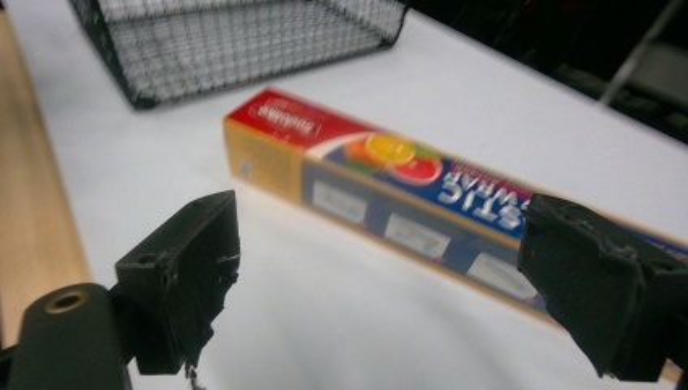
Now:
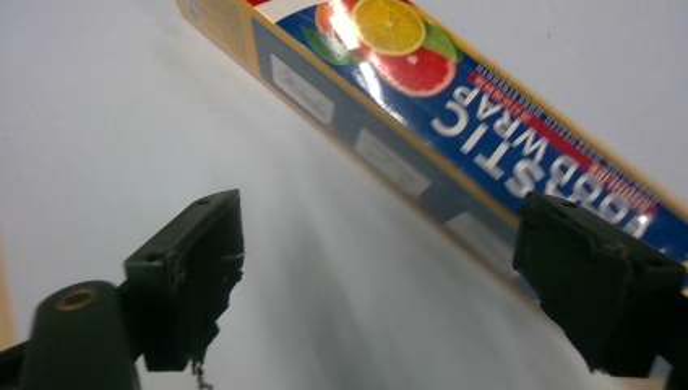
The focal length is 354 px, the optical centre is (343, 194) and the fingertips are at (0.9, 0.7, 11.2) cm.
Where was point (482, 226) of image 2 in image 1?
[495, 260]
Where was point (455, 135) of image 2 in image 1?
[455, 201]
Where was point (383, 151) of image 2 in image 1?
[409, 227]
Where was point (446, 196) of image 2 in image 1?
[463, 245]
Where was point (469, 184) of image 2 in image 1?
[477, 227]
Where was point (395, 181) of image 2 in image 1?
[421, 251]
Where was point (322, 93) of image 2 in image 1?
[357, 196]
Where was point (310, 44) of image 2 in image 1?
[348, 165]
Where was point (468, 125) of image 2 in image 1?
[462, 193]
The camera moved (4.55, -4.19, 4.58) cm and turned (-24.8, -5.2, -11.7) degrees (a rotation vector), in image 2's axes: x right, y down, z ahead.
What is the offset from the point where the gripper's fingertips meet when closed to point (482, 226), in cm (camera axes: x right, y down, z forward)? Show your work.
In image 1: (495, 260)
Lens distortion: small
Corrected for the turn = (495, 260) rotated by (24.8, 5.2, 11.7) degrees = (533, 139)
Parallax in y = 139 − 226 = -87 px
Pixels from centre = 139 − 194 = -55 px
Depth = (focal length × move down − pixels from centre × move ahead) / parallax = (354 × (-4.19) − (-55) × 4.58) / (-87) = (-1483.26 − (-251.9)) / (-87) = -1231.36 / (-87) = 14.2 cm
Right of the camera = (x − centre x) × depth / focal length = (482 − 343) × 14.2 / 354 = 5.6 cm
Down from the camera = (y − centre y) × depth / focal length = (226 − 194) × 14.2 / 354 = 1.3 cm
Offset = (right, down, depth) − fingertips = (5.6, 1.3, 14.2) − (0.9, 0.7, 11.2) = (4.7, 0.6, 3.0) cm
Would closing now pinch that exact spot? no
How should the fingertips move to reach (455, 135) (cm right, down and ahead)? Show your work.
In image 1: (455, 201)
Lens distortion: small
Corrected for the turn = (455, 201) rotated by (24.8, 5.2, 11.7) degrees = (515, 68)
Parallax in y = 68 − 135 = -67 px
Pixels from centre = 68 − 194 = -126 px
Depth = (focal length × move down − pixels from centre × move ahead) / parallax = (354 × (-4.19) − (-126) × 4.58) / (-67) = (-1483.26 − (-577.08)) / (-67) = -906.18 / (-67) = 13.5 cm
Right of the camera = (x − centre x) × depth / focal length = (455 − 343) × 13.5 / 354 = 4.3 cm
Down from the camera = (y − centre y) × depth / focal length = (135 − 194) × 13.5 / 354 = -2.2 cm
Offset = (right, down, depth) − fingertips = (4.3, -2.2, 13.5) − (0.9, 0.7, 11.2) = (3.4, -2.9, 2.3) cm
Would closing now pinch that exact spot? no
